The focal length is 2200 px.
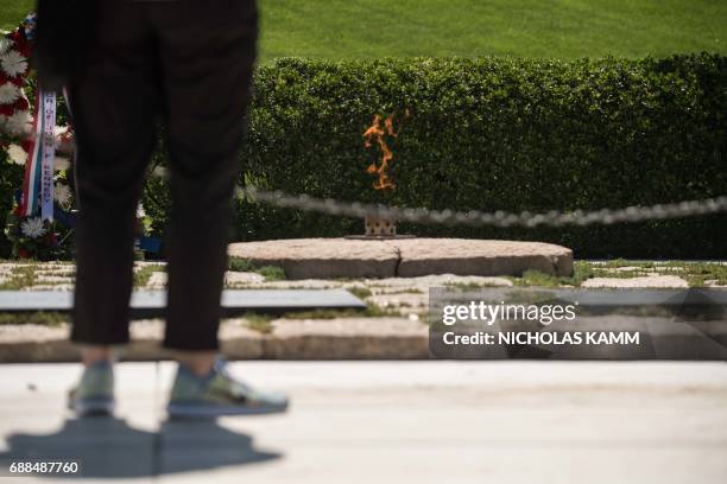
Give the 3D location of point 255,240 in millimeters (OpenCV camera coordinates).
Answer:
(-938, -16, 19203)

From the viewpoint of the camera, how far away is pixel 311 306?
855 centimetres

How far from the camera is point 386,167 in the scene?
18.9 meters

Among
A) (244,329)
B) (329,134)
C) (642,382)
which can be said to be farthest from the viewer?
(329,134)

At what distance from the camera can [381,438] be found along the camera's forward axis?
5066 millimetres

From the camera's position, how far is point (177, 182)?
5.55m

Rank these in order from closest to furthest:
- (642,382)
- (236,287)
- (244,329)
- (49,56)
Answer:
(49,56) < (642,382) < (244,329) < (236,287)

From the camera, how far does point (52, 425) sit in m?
5.36

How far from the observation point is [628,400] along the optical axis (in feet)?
19.5

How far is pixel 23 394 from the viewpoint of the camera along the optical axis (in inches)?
242

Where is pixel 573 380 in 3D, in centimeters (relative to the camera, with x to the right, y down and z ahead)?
(63, 41, 659)

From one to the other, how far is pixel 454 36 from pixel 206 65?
110 feet

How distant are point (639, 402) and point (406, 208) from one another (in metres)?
13.1

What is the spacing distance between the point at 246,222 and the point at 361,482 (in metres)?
14.8

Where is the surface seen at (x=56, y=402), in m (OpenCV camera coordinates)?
(-0.82, 0.43, 5.91)

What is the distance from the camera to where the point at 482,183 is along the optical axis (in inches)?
755

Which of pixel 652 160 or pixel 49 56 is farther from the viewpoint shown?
pixel 652 160

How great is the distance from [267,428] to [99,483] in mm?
1063

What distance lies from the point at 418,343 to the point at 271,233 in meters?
11.7

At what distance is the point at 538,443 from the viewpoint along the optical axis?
4.96m

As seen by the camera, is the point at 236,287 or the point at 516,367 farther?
the point at 236,287

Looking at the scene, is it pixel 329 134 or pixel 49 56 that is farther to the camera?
pixel 329 134

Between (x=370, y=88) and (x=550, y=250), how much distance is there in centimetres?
522
